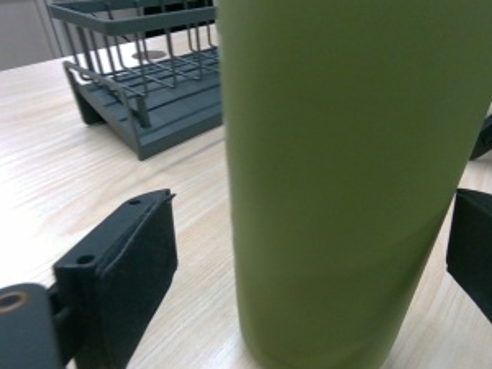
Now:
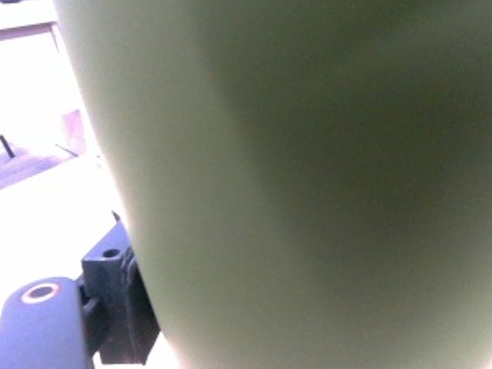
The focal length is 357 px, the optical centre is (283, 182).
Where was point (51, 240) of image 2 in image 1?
[8, 112]
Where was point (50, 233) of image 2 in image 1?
[7, 108]
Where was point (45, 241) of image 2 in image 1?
[1, 113]
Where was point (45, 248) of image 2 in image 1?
[0, 117]
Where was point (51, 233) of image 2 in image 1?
[8, 108]
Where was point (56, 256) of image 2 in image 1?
[11, 122]
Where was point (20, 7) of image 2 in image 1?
out of view
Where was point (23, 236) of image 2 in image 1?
out of view
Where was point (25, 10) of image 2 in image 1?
out of view
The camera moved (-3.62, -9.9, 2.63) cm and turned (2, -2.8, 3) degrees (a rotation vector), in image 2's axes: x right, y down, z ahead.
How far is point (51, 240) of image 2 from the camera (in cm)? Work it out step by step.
In image 1: (8, 112)
Lens distortion: small
Corrected for the turn = (8, 112) rotated by (-2, 2.8, -3) degrees = (33, 140)
Disparity in y = 140 − 240 = -100 px
Pixels from centre = 140 − 182 = -42 px
Depth = (focal length × move down − pixels from centre × move ahead) / disparity = (357 × (-9.9) − (-42) × 2.63) / (-100) = (-3534.3 − (-110.46)) / (-100) = -3423.84 / (-100) = 34.2 cm
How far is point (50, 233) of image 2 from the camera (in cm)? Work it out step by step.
In image 1: (7, 108)
Lens distortion: small
Corrected for the turn = (7, 108) rotated by (-2, 2.8, -3) degrees = (32, 137)
Disparity in y = 137 − 233 = -96 px
Pixels from centre = 137 − 182 = -45 px
Depth = (focal length × move down − pixels from centre × move ahead) / disparity = (357 × (-9.9) − (-45) × 2.63) / (-96) = (-3534.3 − (-118.35)) / (-96) = -3415.95 / (-96) = 35.6 cm
